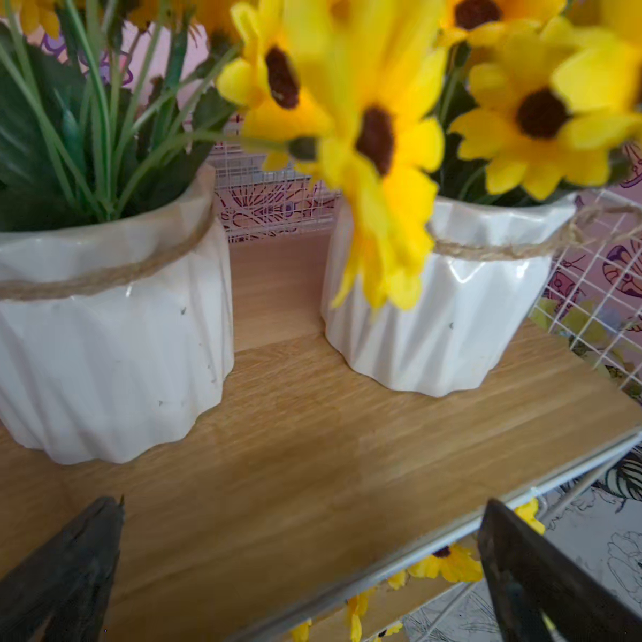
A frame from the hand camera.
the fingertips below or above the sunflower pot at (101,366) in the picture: Below.
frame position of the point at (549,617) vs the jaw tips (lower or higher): Lower.
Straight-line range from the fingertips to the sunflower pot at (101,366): 2.6 in.
